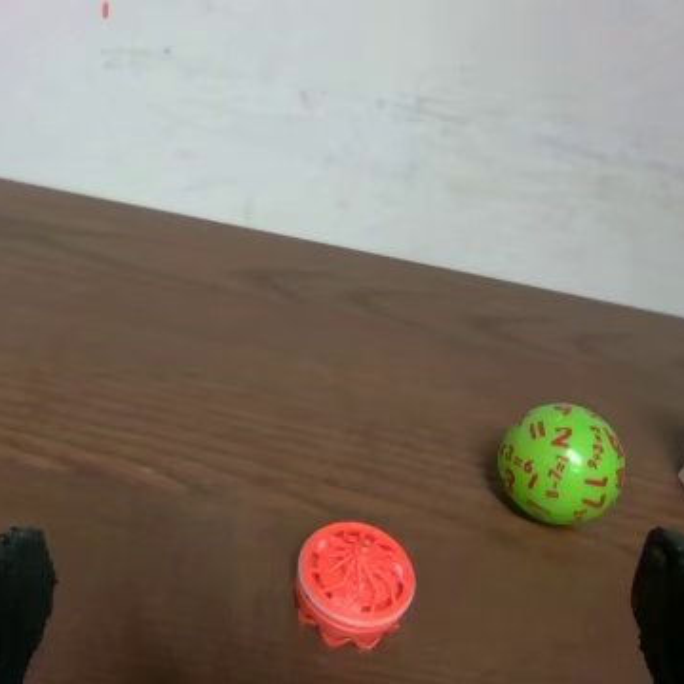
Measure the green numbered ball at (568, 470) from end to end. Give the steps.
True size ~ 6.1 cm
Endpoints: (520, 422), (606, 508)
Apparent size = sqrt((606 - 520)**2 + (508 - 422)**2) = 122 px
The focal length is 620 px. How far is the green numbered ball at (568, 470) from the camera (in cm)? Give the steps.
Depth = focal length * true size / apparent size = 620 * 6.1 / 122 = 31.0 cm
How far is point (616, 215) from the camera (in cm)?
58.0
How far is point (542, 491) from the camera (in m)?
0.32
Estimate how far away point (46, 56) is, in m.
0.51
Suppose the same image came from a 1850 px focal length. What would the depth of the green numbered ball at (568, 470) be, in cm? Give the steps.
Depth = focal length * true size / apparent size = 1850 * 6.1 / 122 = 92.5 cm
